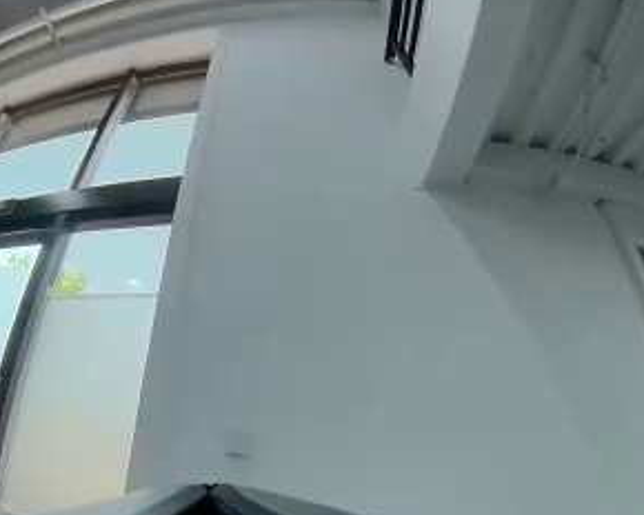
(1) depth from camera for pixel (149, 78)
Report lengths in feet. Format: JSON
Solution: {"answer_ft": 9.9}
(2) Pixel (331, 487) vs pixel (483, 303): is the first one farther from the camera? Format: JSON
Solution: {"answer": false}
(3) Now determine: pixel (502, 331) or pixel (260, 174), which is farther from the camera? Format: JSON
Solution: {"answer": "pixel (260, 174)"}
(4) What distance is pixel (18, 482) from the camera at? Report lengths in feet. Format: JSON
Solution: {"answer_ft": 3.1}
(5) need distance pixel (331, 487) to pixel (502, 331)
Report lengths in feet. Format: JSON
Solution: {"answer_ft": 2.8}
